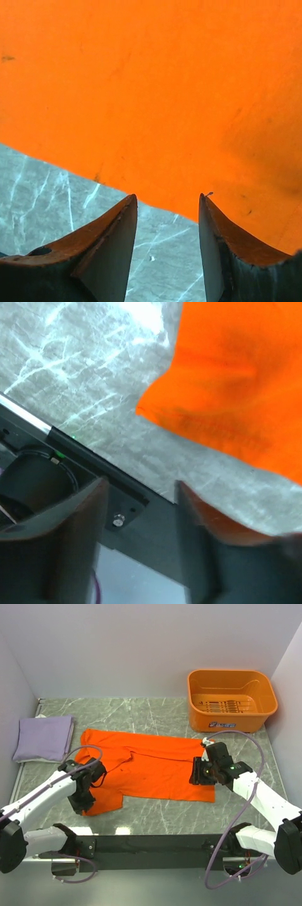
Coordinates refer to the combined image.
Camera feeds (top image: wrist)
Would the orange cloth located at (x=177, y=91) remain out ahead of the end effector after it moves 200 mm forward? No
